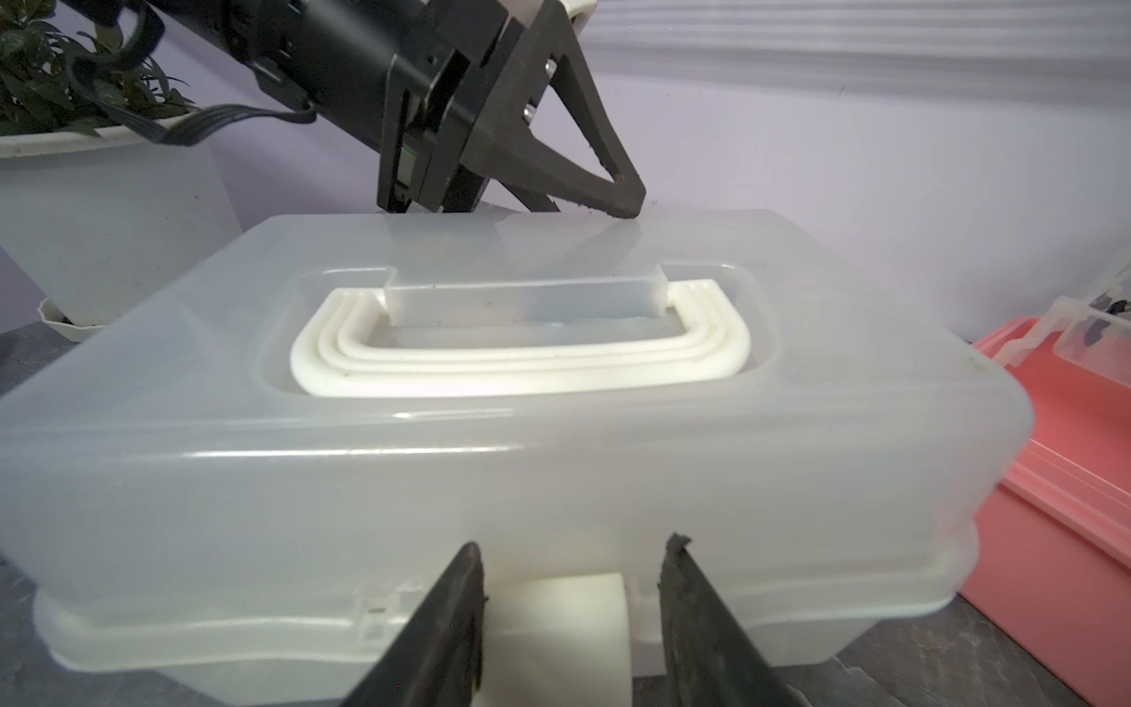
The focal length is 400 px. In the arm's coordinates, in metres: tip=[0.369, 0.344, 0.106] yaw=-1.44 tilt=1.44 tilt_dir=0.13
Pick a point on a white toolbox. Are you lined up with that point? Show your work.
White toolbox: pixel (555, 389)
Going straight down, the gripper lands at: (568, 589)
Offset right in the image: about -0.003 m
Offset up in the image: about 0.024 m
Image right, in the arm's axes = (cos(yaw), sin(yaw)) = (cos(-1.44), sin(-1.44)) = (0.130, -0.991)
Image up, in the arm's axes = (-sin(yaw), cos(yaw)) = (0.991, 0.130)
Move = offset right * image right + offset up * image up = -0.003 * (0.130, -0.991) + 0.024 * (0.991, 0.130) = (0.023, 0.006) m
Goal = tip + move = (0.369, 0.344) + (0.023, 0.006) = (0.392, 0.350) m
Length of the move = sqrt(0.023^2 + 0.006^2) = 0.024 m
Lined up (within 0.02 m)? 0.024 >= 0.02, so no
